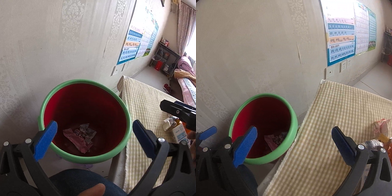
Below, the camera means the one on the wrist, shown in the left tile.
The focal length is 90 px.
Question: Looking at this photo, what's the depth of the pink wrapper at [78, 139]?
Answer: Close to 363 mm.

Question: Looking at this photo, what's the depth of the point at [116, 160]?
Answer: Close to 191 mm.

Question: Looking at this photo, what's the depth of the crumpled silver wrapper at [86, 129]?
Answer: Close to 404 mm.

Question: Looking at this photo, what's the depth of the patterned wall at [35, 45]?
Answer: Close to 183 mm.

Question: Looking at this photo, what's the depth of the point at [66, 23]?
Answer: Close to 202 mm.

